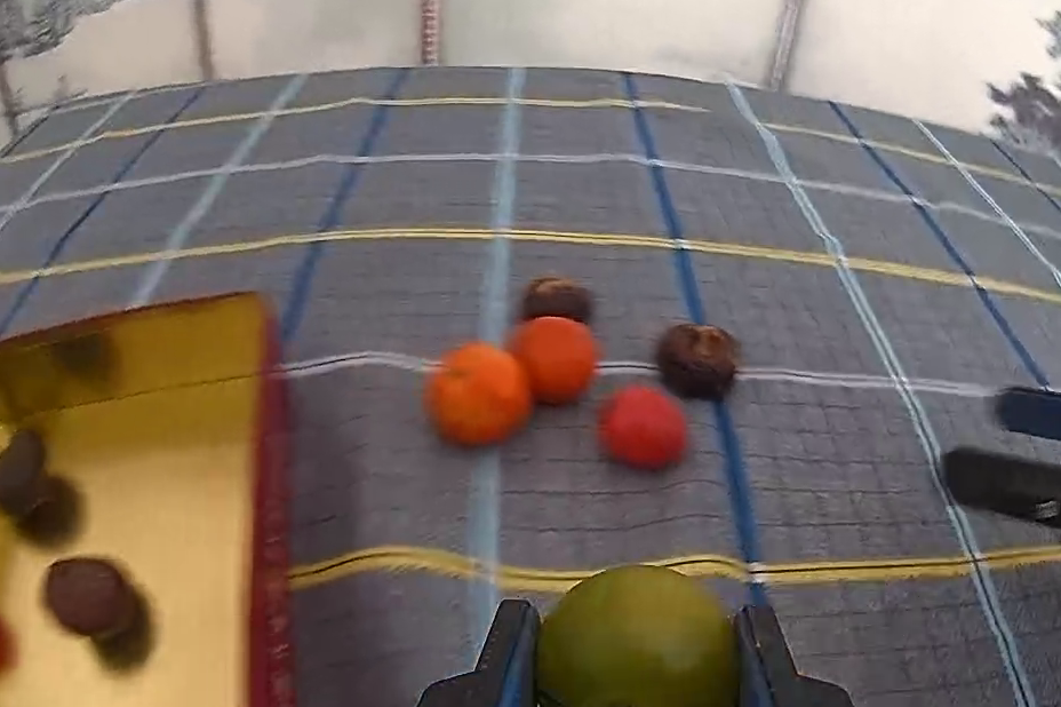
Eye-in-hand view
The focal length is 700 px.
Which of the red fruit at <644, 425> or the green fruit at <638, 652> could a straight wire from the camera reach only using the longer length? the red fruit
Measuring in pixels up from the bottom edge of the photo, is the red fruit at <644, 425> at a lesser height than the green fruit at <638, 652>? no
